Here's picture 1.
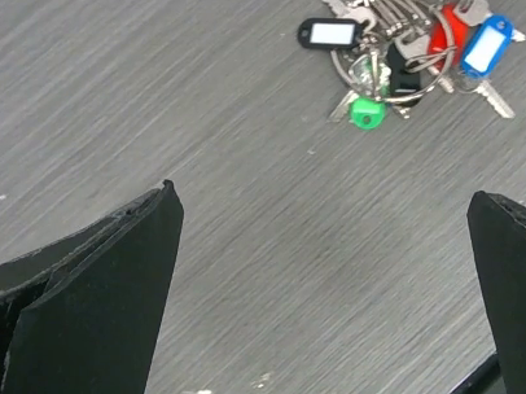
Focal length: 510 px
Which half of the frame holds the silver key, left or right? Right
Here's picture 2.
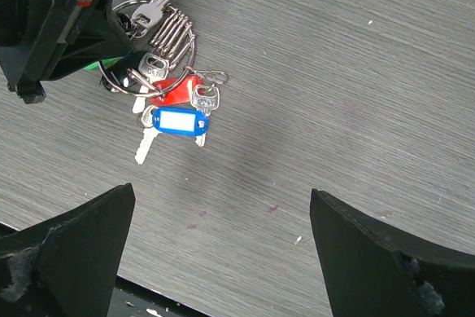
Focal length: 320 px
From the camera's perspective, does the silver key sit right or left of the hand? Left
